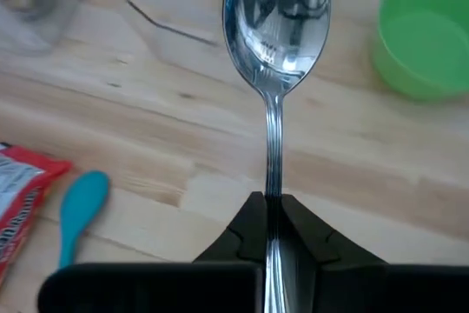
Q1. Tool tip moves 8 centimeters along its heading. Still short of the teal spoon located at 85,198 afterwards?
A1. Yes.

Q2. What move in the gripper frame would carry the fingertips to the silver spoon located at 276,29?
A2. Right: 0.1 centimeters, up: 6.4 centimeters, forward: 2.0 centimeters.

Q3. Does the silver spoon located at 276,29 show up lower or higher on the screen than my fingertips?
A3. Higher.

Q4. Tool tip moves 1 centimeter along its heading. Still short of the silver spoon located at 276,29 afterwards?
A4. Yes.

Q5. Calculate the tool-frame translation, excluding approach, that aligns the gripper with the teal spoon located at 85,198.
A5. Left: 15.2 centimeters, down: 6.4 centimeters.

